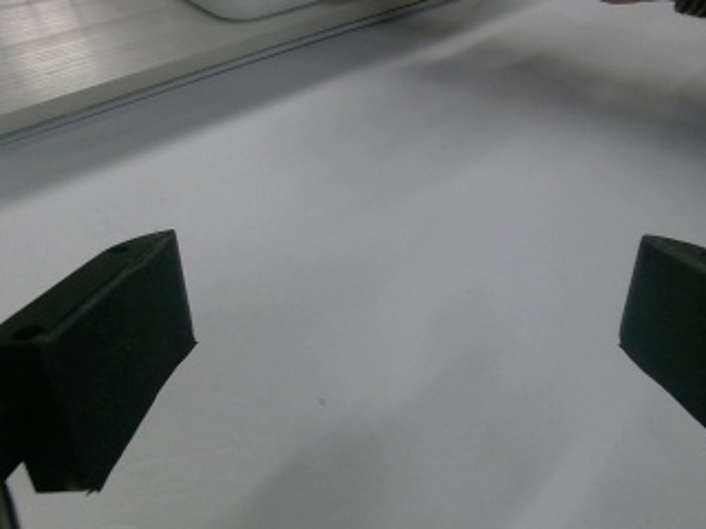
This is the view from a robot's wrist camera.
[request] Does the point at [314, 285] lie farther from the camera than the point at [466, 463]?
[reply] yep
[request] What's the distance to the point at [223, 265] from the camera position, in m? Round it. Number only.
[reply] 0.19
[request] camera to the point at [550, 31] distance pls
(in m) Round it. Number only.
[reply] 0.34
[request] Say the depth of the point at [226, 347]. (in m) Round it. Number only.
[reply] 0.16
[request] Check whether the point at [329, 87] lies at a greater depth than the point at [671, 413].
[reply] yep
